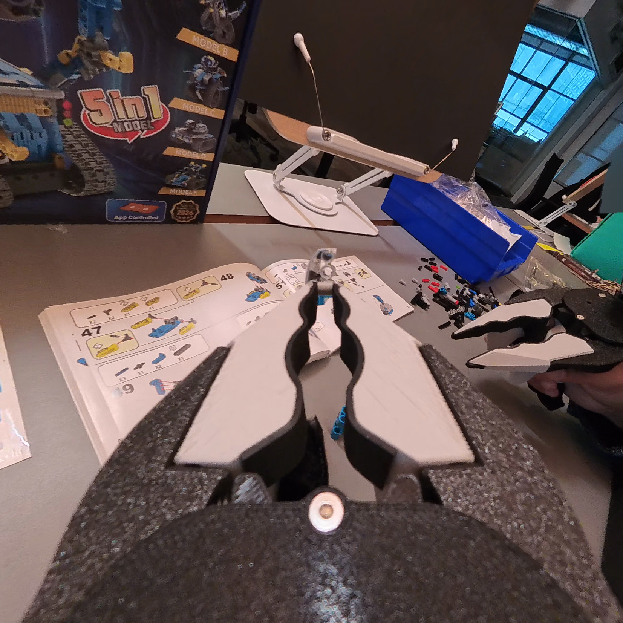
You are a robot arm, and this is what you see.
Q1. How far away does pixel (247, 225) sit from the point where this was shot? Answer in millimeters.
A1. 418 millimetres

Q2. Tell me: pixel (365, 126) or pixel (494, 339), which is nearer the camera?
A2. pixel (494, 339)

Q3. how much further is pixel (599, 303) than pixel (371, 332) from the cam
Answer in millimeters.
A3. 174 millimetres

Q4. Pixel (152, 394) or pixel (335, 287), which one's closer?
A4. pixel (335, 287)

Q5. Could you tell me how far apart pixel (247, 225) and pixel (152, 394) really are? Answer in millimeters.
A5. 270 millimetres

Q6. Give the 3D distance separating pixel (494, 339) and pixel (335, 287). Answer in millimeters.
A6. 261 millimetres

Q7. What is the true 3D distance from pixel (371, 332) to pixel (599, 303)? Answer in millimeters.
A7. 310 millimetres

